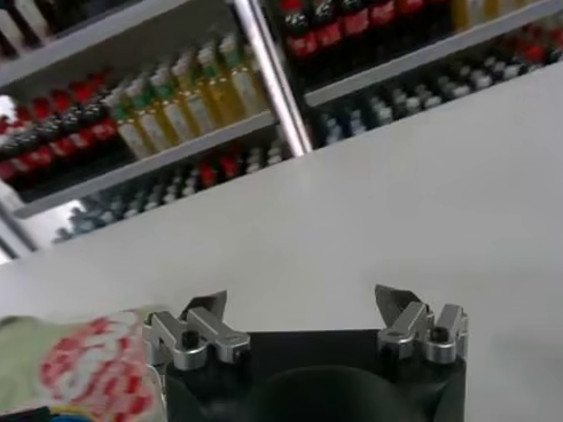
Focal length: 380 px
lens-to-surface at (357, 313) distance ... 0.297m
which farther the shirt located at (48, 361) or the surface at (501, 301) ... the shirt located at (48, 361)
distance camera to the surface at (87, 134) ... 1.110m
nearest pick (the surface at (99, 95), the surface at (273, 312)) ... the surface at (273, 312)
